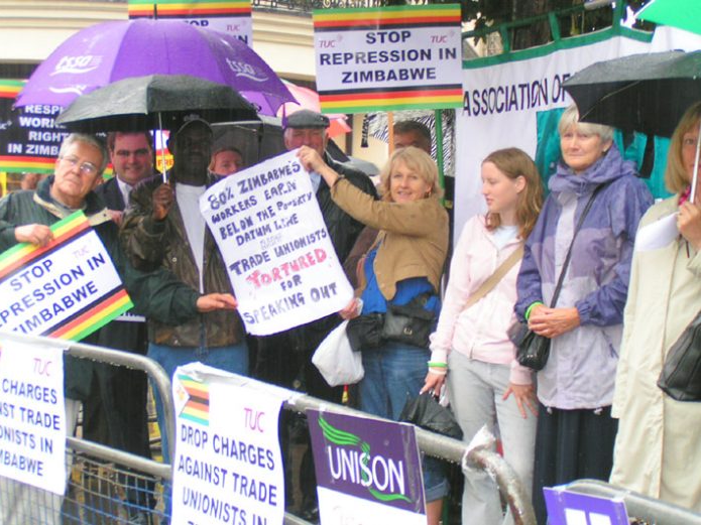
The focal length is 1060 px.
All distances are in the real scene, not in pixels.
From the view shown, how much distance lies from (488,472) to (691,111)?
73.4 inches

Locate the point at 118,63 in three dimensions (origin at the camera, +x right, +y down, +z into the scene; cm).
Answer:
(-120, -103, 552)

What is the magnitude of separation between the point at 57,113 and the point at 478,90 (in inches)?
120

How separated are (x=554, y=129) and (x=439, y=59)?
0.86m

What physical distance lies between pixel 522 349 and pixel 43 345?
1974mm

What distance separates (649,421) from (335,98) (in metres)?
2.85

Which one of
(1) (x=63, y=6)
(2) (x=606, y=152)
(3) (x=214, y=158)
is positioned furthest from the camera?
(1) (x=63, y=6)

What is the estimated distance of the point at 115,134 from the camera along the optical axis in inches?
237

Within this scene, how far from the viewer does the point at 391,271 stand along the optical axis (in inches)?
201

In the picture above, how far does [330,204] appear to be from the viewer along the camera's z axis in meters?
5.82

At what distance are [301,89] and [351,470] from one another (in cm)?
737

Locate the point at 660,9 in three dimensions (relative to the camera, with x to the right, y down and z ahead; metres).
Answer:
(0.89, -0.73, 3.07)

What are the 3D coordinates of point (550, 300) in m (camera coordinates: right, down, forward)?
(0.82, 0.16, 4.37)

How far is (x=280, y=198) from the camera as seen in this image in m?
5.29

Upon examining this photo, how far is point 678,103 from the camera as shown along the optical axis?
4251 mm

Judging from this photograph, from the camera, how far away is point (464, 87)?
6137 mm

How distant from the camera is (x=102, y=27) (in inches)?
232

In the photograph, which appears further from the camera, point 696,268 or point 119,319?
point 119,319

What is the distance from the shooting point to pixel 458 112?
6266 mm

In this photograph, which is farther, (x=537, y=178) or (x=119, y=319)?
(x=119, y=319)

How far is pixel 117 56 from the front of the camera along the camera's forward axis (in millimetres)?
5535

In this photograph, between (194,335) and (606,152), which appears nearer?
(606,152)

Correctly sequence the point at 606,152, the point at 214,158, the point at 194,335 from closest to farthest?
the point at 606,152 → the point at 194,335 → the point at 214,158
